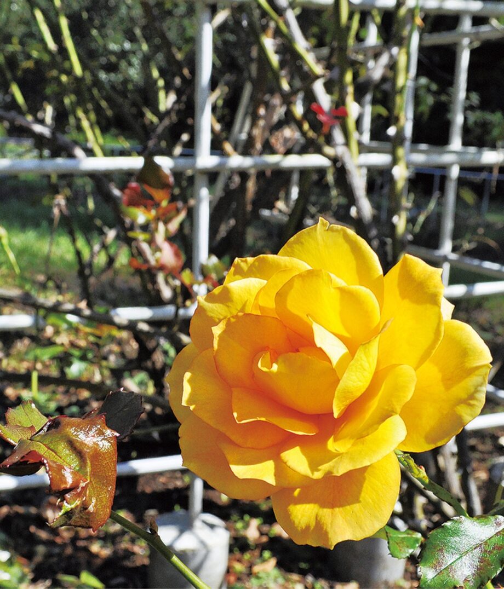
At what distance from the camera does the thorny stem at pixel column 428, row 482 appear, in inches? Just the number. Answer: 14.8
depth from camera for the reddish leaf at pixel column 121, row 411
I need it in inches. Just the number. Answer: 14.3
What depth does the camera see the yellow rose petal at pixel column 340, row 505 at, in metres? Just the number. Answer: 0.341
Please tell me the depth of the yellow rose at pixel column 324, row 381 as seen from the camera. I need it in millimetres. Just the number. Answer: 344
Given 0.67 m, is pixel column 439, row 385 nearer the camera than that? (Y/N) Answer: Y
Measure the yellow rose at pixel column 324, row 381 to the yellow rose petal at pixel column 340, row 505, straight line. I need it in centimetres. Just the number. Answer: 4.0
